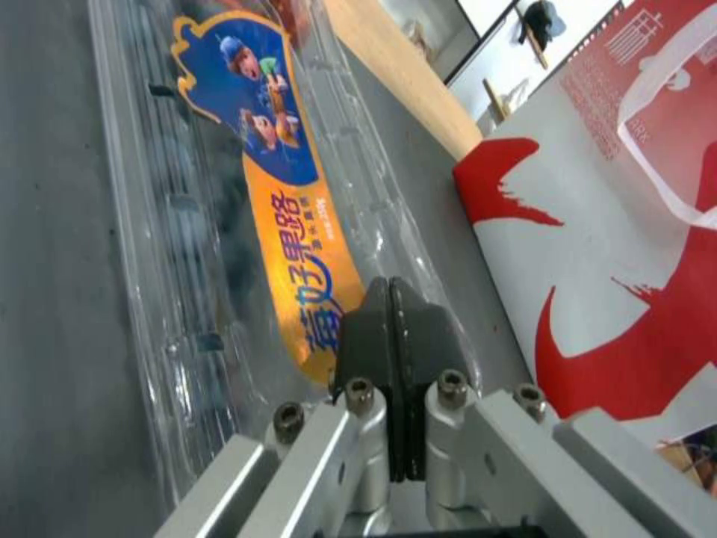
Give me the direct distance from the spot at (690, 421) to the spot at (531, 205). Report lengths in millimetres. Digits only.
192
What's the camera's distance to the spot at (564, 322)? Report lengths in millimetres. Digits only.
351
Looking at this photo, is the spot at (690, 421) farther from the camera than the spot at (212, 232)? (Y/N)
Y
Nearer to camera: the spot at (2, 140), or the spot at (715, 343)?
spot at (2, 140)
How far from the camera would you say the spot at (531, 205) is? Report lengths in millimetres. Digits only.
387
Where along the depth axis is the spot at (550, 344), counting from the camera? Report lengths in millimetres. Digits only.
359
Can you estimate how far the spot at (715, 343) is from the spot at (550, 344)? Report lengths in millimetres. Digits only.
118
